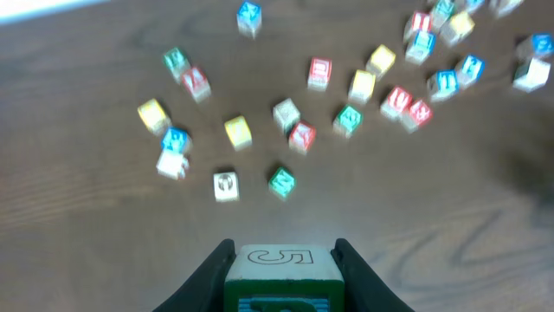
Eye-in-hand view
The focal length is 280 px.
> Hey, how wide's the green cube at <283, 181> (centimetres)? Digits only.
3.3
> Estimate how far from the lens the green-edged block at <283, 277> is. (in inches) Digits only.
2.7
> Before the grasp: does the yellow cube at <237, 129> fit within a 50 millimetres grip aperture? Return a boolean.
True
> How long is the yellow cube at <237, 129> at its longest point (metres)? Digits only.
0.045
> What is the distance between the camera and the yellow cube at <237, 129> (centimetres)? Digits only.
40.1
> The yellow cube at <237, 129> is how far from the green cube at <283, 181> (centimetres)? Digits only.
9.9
